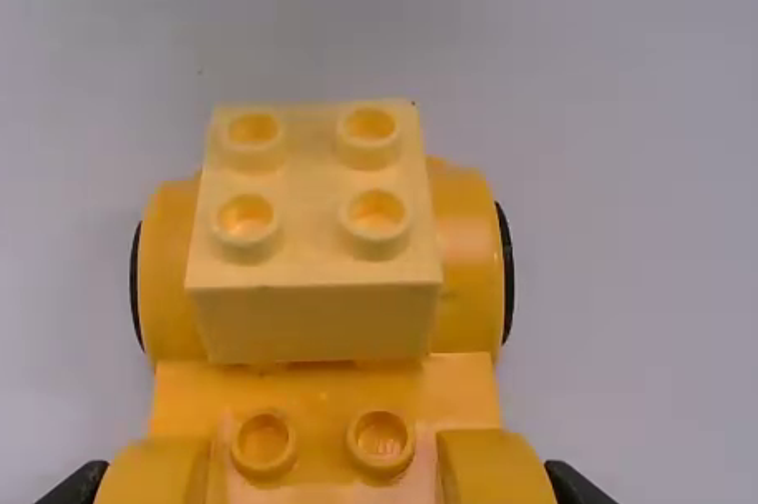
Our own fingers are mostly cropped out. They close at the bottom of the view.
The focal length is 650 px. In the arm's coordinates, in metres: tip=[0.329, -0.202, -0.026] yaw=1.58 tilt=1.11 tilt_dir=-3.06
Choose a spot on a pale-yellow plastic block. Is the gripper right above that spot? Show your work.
Pale-yellow plastic block: pixel (312, 264)
Going straight down, the gripper lands at: (317, 501)
Gap right in the image ≈ 0.003 m
Gap up in the image ≈ 0.020 m
Image right, in the arm's axes = (cos(yaw), sin(yaw)) = (cos(1.58), sin(1.58)) = (-0.009, 1.000)
Image up, in the arm's axes = (-sin(yaw), cos(yaw)) = (-1.000, -0.009)
Move = gap right × image right + gap up × image up = 0.003 × (-0.009, 1.000) + 0.020 × (-1.000, -0.009) = (-0.020, 0.003) m
New position = tip + move = (0.329, -0.202) + (-0.020, 0.003) = (0.309, -0.199) m
Length of the move = √((-0.020)² + 0.003²) = 0.02022 m
Lined up (within 0.02 m)? 0.02022 ≥ 0.02, so no
